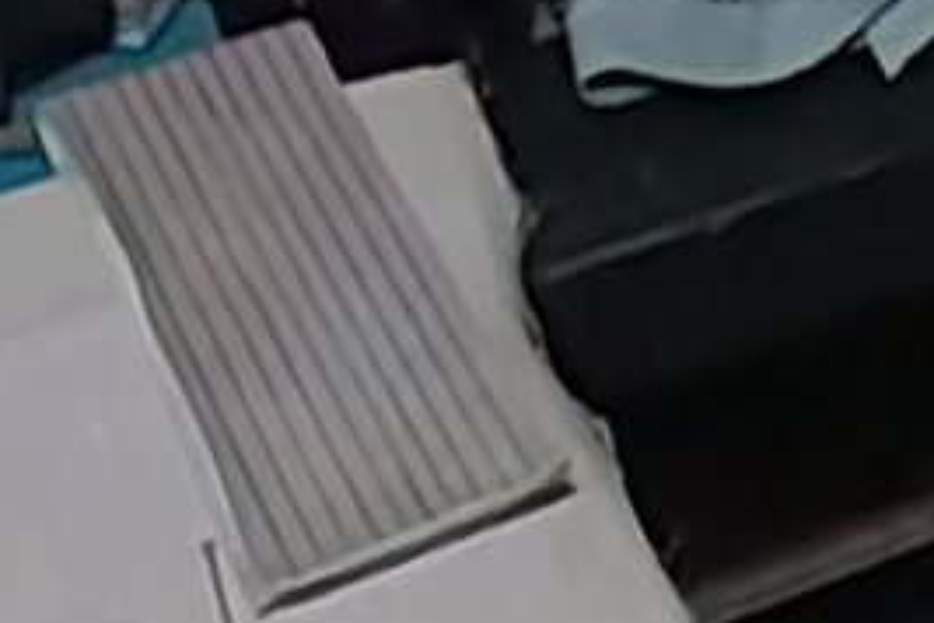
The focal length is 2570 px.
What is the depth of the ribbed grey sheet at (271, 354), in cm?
67.7
